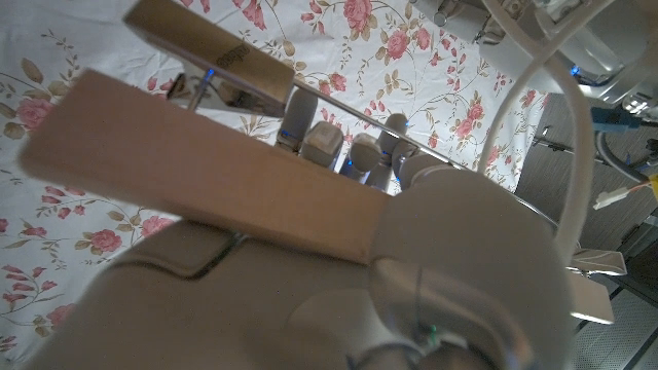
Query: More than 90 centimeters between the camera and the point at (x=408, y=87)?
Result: no
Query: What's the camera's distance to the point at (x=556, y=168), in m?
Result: Roughly 1.520 meters from the viewpoint.
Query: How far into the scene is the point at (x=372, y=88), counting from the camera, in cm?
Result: Around 49.5 centimeters.
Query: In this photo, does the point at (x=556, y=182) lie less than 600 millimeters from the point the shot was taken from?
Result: no
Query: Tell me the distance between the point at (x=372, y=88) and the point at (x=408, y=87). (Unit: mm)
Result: ~96 millimeters
